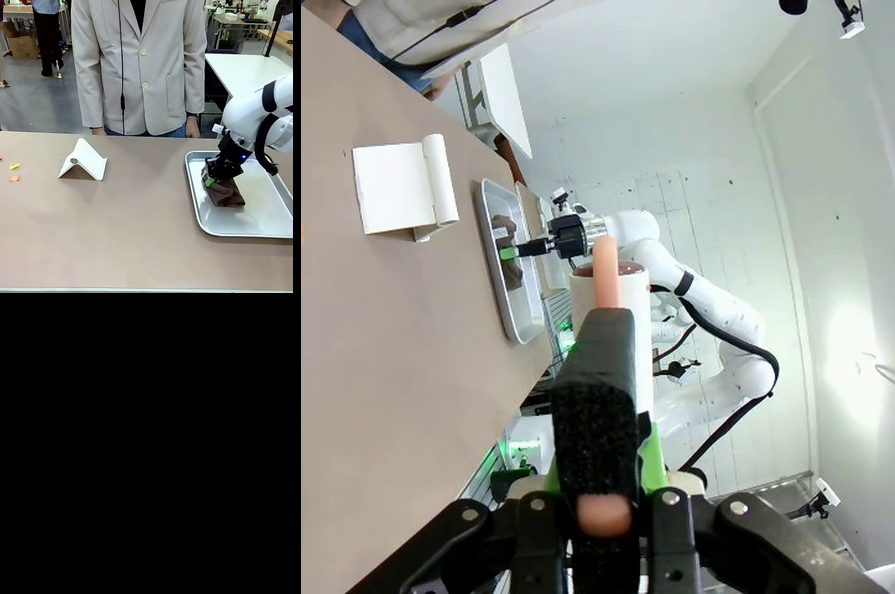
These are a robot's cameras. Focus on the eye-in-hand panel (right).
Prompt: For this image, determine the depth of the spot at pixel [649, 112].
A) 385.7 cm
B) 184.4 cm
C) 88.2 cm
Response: A) 385.7 cm

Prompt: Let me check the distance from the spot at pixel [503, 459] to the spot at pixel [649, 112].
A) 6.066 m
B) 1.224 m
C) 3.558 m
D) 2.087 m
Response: C) 3.558 m

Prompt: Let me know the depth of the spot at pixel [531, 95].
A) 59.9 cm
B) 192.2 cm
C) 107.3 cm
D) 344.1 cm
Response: D) 344.1 cm

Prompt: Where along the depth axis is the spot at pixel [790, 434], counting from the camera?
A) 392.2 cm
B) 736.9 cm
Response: A) 392.2 cm

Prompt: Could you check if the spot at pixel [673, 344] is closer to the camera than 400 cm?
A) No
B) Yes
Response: B) Yes

